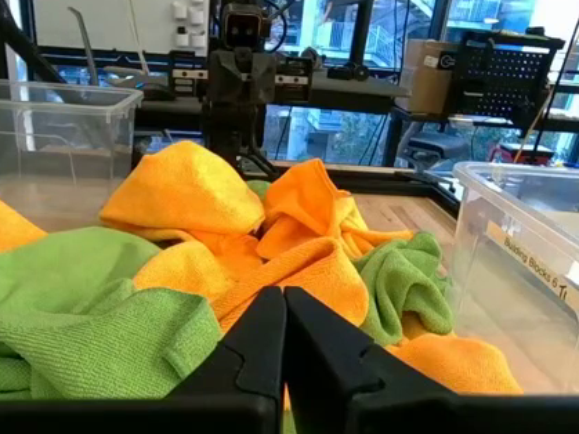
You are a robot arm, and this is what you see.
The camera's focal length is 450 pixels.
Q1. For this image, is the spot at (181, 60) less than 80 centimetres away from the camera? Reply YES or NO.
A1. YES.

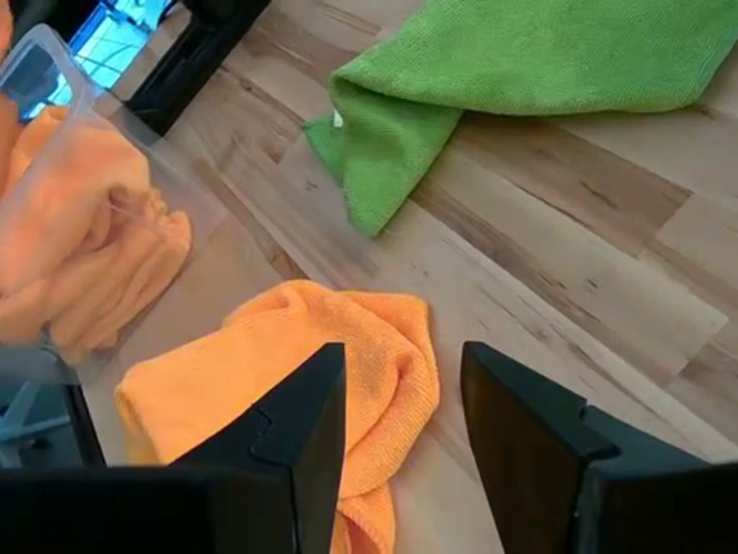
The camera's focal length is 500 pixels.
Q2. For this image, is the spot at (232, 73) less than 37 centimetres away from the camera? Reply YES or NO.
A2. NO.

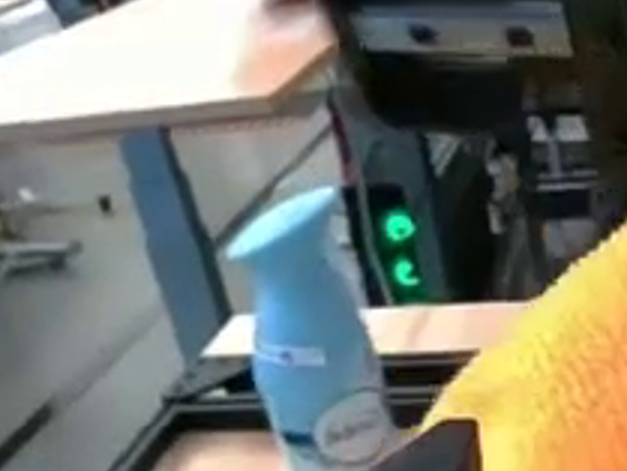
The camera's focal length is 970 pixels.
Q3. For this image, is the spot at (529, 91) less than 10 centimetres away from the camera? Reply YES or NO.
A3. NO.

